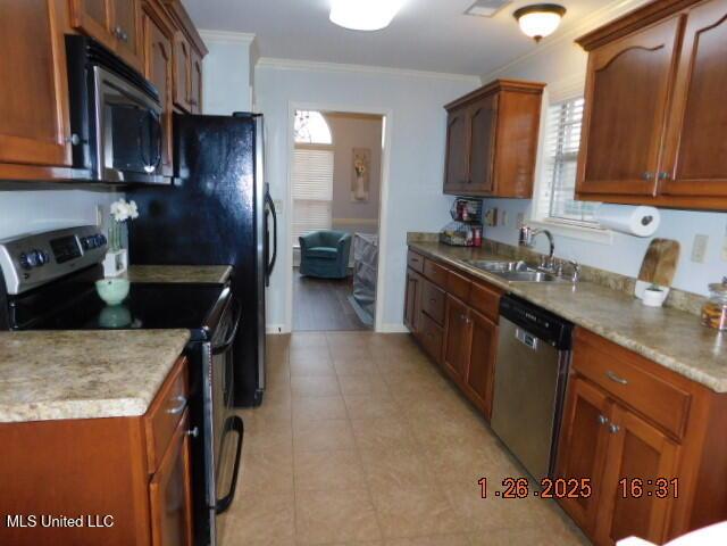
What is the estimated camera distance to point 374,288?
525cm

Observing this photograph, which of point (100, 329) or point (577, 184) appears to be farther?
point (577, 184)

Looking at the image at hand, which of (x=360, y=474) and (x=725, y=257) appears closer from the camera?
(x=725, y=257)

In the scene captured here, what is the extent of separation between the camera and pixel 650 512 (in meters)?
1.54

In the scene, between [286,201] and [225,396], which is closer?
[225,396]

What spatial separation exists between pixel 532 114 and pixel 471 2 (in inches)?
39.2

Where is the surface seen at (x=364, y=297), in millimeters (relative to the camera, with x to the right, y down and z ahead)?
(7, 298, 5812)

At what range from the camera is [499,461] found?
2492 mm

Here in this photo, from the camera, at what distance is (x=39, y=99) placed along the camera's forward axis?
1.16 metres

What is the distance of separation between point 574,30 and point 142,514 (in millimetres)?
3364

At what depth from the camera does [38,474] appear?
3.36 feet

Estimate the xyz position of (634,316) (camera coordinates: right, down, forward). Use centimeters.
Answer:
(112, 18, 197)

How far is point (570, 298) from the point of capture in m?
2.26

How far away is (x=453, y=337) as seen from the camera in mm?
3289

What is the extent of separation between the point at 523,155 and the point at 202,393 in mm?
2771

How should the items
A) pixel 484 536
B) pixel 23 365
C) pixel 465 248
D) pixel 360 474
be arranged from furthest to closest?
pixel 465 248 > pixel 360 474 > pixel 484 536 > pixel 23 365

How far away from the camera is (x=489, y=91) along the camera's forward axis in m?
3.42

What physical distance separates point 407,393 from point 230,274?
145cm

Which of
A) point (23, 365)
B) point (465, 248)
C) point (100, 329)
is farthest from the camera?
point (465, 248)

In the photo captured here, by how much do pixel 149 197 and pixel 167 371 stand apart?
1790 millimetres

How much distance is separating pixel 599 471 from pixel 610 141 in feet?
4.64

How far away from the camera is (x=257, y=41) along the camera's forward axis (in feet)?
11.7

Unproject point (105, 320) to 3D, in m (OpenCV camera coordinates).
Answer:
(-0.88, 0.16, 1.62)
